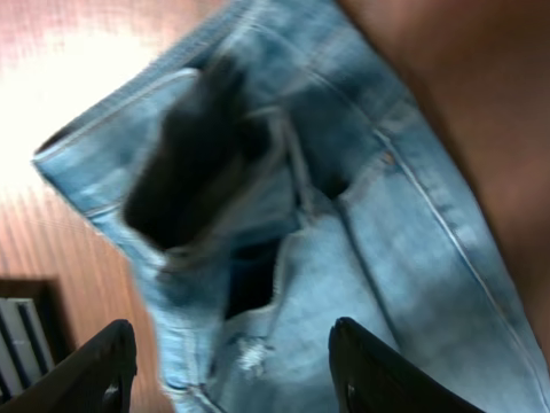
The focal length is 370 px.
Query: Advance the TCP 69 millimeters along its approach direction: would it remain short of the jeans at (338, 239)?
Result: yes
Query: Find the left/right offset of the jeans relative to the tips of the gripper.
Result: right: 63 millimeters
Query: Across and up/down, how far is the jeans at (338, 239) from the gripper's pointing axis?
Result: right: 63 millimeters and down: 41 millimeters
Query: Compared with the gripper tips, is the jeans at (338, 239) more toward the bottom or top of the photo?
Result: top
